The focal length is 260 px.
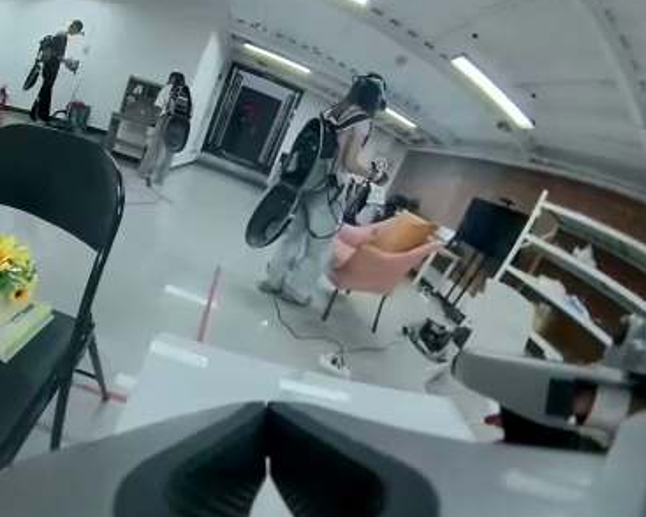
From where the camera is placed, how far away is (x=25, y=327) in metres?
0.297

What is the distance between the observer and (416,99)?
4.491 meters

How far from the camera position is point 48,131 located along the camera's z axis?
330 millimetres

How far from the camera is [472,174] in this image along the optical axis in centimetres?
471.0

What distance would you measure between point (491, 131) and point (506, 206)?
60.53 inches

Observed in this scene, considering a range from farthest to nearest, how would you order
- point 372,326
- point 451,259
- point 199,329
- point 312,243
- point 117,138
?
point 451,259, point 117,138, point 372,326, point 312,243, point 199,329

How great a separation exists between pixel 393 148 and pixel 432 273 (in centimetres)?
330.9

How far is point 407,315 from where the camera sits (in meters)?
2.913

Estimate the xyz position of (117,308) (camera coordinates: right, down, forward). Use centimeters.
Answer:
(-95.6, 23.7, 99.1)

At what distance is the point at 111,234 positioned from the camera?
38.6cm

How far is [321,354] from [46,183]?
147.5 centimetres

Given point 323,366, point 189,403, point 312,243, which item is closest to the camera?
point 189,403

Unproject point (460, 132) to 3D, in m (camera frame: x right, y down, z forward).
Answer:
(2.800, -2.471, 4.963)

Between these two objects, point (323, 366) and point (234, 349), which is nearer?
point (234, 349)

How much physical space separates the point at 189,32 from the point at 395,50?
2.928 m

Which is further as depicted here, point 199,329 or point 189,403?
point 199,329

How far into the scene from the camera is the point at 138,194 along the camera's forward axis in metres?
2.310

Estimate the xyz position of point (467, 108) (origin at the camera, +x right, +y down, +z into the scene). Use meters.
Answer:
(2.359, -2.344, 3.821)

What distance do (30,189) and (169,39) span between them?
4.278m

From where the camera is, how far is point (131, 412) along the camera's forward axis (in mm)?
325

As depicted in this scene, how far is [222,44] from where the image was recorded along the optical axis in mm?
3767

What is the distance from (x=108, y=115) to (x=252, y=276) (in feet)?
12.050

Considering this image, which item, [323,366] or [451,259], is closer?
[323,366]
